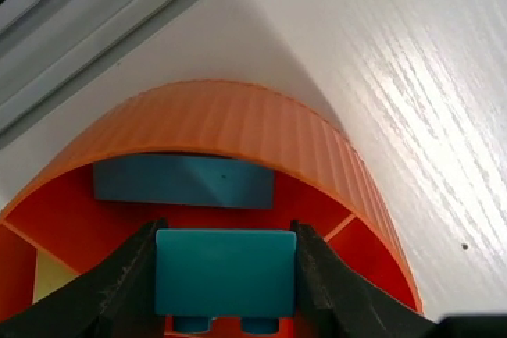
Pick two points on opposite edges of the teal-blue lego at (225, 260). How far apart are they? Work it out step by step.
Physical size ≈ 1.9 cm
Endpoints: (225, 230), (225, 316)
Size in pixels = 316 - 230 = 86 px
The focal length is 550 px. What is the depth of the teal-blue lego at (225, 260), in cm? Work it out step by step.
Depth = focal length × physical size / size in pixels = 550 × 1.9 / 86 = 12.2 cm
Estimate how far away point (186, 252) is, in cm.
12.4
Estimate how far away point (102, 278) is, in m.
0.099
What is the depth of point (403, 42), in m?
0.225
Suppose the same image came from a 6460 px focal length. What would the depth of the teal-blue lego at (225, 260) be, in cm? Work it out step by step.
Depth = focal length × physical size / size in pixels = 6460 × 1.9 / 86 = 142.7 cm
